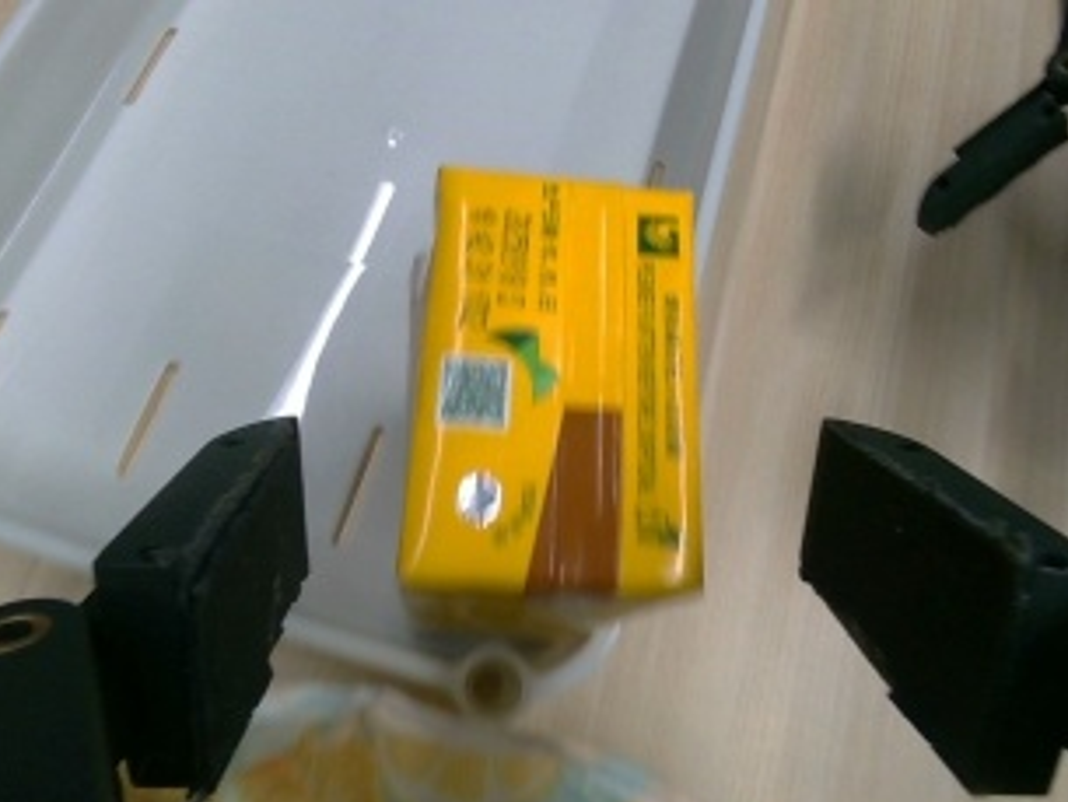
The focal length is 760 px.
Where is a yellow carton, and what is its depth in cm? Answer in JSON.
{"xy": [555, 460], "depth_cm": 10.2}
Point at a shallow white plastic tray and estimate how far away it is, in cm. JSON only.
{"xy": [120, 285], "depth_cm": 22.9}
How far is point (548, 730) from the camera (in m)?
0.193
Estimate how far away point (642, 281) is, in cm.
11.2
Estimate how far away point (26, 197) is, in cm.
23.3
